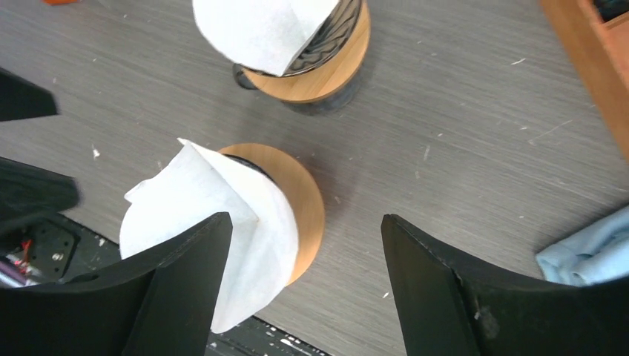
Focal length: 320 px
how far is the hand from the filter located at [222, 185] at the finger tips
Report lengths in centimetres. Reply in plain English.
Answer: Roughly 5.0cm.
How far ahead, along the approach direction, is the dripper located at [304, 208] from the gripper fingers, in centimetres? Reply in plain English.
Answer: Something like 6.0cm.
